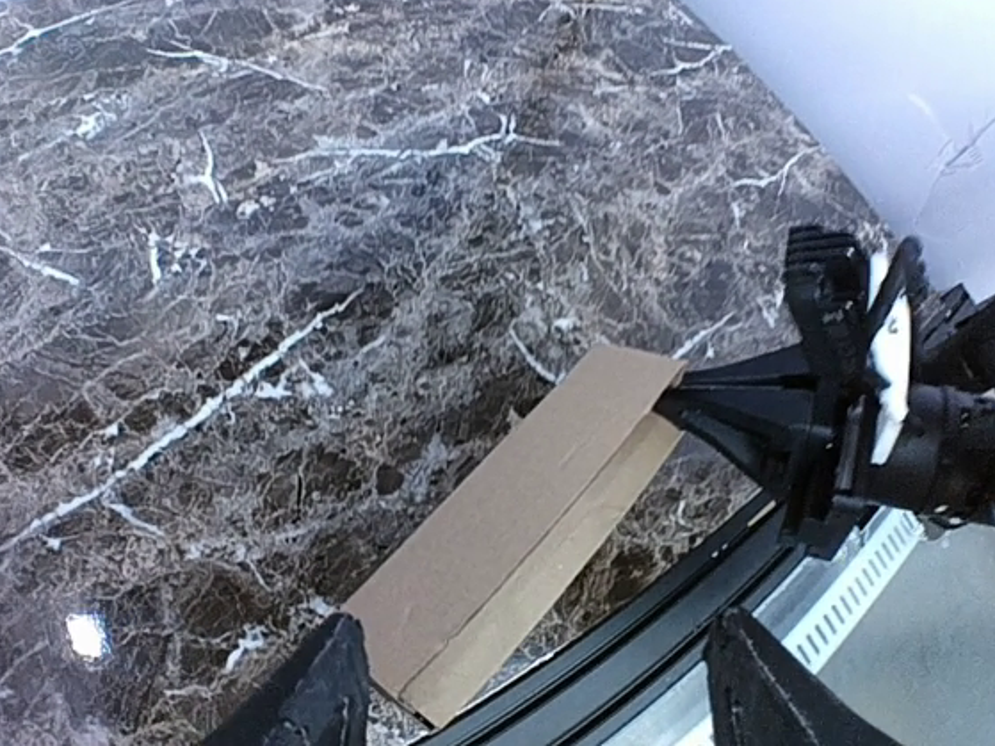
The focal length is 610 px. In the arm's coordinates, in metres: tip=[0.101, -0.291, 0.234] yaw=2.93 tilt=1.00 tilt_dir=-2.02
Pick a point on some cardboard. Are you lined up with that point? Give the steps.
Cardboard: pixel (453, 602)
Spot straight below the gripper: (427, 647)
Gap right in the picture ≈ 0.010 m
Gap up in the picture ≈ 0.017 m
Picture right, in the arm's axes = (cos(yaw), sin(yaw)) = (cos(2.93), sin(2.93)) = (-0.978, 0.210)
Picture up, in the arm's axes = (-sin(yaw), cos(yaw)) = (-0.210, -0.978)
Move = gap right × picture right + gap up × picture up = 0.010 × (-0.978, 0.210) + 0.017 × (-0.210, -0.978) = (-0.013, -0.015) m
Target = tip + move = (0.101, -0.291) + (-0.013, -0.015) = (0.088, -0.306) m
Distance to move = √((-0.013)² + (-0.015)²) = 0.01985 m
Lined up (within 0.02 m)? 0.01985 < 0.02, so yes
